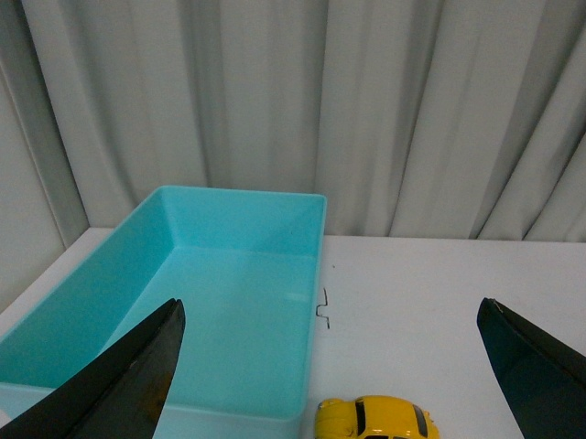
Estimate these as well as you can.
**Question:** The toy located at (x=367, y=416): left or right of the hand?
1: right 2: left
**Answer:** 1

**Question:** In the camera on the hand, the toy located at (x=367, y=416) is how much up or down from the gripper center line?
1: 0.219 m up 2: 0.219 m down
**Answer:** 2

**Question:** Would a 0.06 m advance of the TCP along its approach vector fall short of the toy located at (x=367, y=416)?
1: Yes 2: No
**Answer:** 1

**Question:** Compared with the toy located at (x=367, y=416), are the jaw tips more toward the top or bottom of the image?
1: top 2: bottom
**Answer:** 1

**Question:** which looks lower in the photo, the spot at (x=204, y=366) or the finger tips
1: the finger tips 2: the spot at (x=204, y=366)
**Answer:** 2

